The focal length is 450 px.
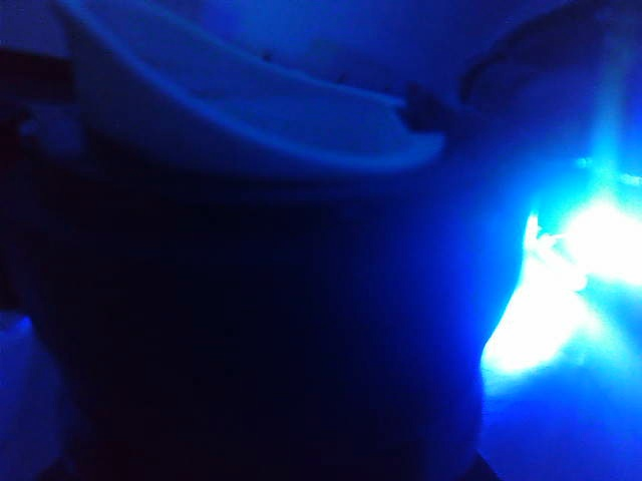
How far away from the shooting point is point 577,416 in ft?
2.652

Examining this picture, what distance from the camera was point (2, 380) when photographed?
314 millimetres
